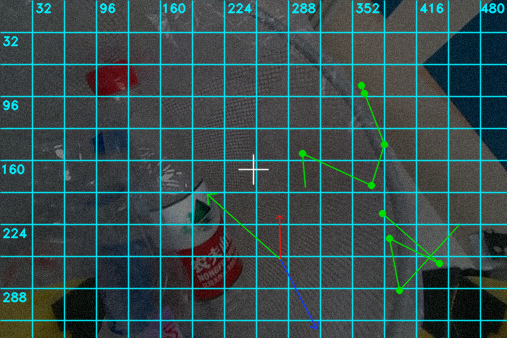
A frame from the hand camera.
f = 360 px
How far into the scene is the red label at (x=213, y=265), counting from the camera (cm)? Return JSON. {"result_cm": 27.9}
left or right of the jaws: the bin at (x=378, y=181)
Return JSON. {"result": "right"}
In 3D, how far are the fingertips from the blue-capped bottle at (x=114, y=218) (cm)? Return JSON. {"result_cm": 17.7}
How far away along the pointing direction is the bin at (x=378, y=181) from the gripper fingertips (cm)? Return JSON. {"result_cm": 11.6}
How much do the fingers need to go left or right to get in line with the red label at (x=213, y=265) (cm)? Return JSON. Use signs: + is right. {"right_cm": -4.7}
